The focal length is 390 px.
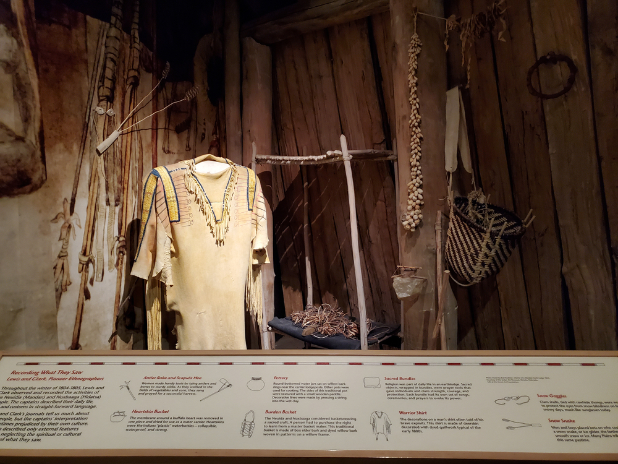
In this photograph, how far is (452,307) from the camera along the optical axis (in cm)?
175

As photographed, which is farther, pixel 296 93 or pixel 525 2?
pixel 296 93

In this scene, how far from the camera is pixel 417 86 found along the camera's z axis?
172 centimetres

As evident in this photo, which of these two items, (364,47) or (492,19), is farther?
(364,47)

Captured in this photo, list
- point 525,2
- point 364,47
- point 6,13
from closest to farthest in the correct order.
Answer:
point 6,13 < point 525,2 < point 364,47

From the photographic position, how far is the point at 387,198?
87.4 inches

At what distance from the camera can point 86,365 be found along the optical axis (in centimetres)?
103

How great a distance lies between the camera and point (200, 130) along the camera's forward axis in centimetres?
228

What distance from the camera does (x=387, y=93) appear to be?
217 centimetres

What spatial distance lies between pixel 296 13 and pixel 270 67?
365 millimetres

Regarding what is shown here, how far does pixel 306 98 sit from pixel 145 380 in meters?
1.93

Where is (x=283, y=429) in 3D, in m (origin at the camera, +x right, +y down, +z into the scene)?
(-0.06, 0.45, 0.88)

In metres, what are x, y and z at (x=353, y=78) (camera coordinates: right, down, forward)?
(0.26, -0.89, 2.26)

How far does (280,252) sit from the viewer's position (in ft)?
8.62

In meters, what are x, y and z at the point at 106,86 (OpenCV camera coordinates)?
(-0.93, -0.67, 1.78)

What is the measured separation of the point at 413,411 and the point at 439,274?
897mm

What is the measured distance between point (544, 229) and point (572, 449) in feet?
3.69

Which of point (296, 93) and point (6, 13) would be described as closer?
point (6, 13)

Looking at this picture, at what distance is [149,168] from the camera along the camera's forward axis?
1982mm

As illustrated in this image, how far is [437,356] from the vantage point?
1036mm

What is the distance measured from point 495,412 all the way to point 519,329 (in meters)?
1.08

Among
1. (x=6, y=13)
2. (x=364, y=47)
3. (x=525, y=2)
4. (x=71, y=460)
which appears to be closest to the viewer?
(x=71, y=460)

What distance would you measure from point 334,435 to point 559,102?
1632mm
